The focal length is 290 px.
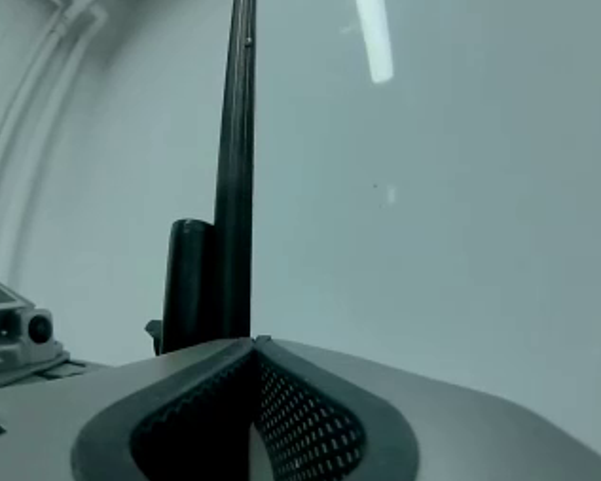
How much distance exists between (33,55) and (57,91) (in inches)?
9.27

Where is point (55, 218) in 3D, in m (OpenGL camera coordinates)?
(-1.117, 0.062, -1.037)

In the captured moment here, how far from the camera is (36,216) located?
3.155 ft

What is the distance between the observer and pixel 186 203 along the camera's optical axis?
0.742 m

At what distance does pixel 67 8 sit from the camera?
917 millimetres

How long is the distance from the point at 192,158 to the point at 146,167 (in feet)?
0.746

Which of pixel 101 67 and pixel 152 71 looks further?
pixel 101 67

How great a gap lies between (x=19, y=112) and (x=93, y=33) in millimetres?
691

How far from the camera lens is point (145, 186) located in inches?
33.17

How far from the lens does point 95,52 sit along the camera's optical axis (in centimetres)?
120.0

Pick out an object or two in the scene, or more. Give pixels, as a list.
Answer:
- upright whiteboard (507, 184)

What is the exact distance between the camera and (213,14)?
898 millimetres

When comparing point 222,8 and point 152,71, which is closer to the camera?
point 222,8

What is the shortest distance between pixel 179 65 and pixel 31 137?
32.06 inches

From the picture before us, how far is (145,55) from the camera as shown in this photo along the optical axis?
1.084 metres

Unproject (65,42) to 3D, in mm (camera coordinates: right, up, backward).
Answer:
(-1294, 1070, -1024)

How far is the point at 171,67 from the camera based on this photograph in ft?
3.069

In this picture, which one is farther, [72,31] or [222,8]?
[72,31]
